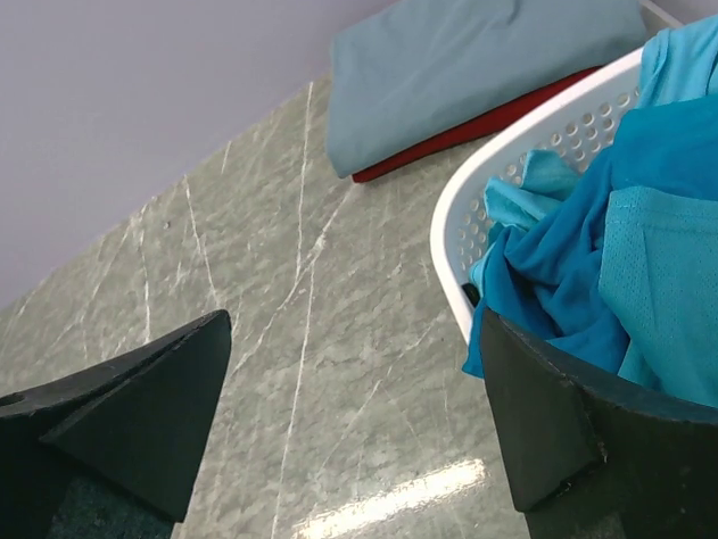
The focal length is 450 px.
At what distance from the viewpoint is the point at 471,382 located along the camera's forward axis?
32.6 cm

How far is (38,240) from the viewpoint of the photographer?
0.736m

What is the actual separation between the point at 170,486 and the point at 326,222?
38.6cm

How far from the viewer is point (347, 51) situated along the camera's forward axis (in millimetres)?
499

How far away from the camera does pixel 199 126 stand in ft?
2.084

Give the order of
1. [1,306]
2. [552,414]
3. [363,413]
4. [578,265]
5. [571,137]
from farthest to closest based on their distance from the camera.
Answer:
1. [1,306]
2. [363,413]
3. [571,137]
4. [578,265]
5. [552,414]

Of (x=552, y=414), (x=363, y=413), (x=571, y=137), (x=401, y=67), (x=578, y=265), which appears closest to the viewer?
(x=552, y=414)

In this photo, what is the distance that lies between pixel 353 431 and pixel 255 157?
1.305 feet

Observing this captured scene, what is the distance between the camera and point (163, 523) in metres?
0.104

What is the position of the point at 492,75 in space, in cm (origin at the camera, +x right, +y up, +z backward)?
(11.2, 16.3, -36.9)

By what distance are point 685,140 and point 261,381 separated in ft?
1.236

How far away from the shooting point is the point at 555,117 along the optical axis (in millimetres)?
286

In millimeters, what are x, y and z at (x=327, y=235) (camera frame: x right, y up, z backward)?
(-33, 35, -469)

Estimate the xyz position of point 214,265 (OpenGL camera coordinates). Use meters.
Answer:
(-0.176, 0.005, -0.549)

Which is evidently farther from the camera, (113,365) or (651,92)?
(651,92)

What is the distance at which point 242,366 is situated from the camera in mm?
452

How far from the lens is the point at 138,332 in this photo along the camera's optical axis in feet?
1.880

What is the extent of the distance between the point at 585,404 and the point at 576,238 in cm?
19.1

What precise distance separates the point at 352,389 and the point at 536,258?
196 millimetres

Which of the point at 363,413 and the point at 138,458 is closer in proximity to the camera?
the point at 138,458

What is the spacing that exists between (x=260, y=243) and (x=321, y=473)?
0.875 feet

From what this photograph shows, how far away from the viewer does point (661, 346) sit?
17.4 cm

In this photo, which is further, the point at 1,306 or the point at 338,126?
the point at 1,306
